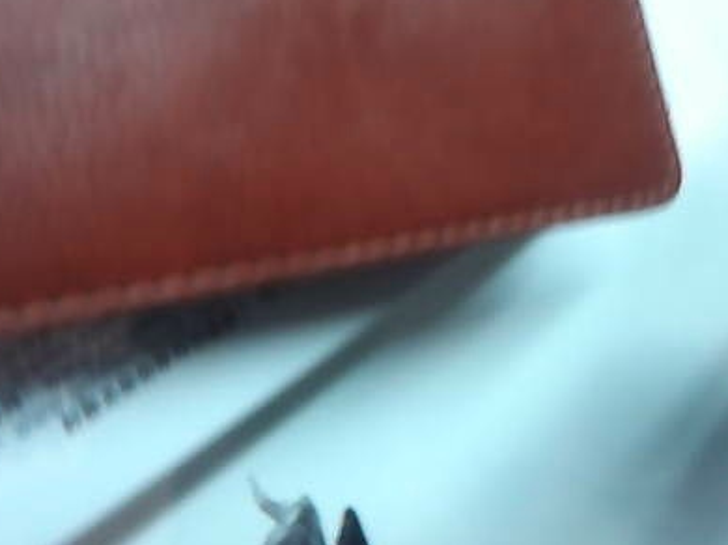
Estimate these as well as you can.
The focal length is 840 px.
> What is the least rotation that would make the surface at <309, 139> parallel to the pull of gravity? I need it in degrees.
85
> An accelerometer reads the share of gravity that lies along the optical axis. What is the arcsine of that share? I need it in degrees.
63
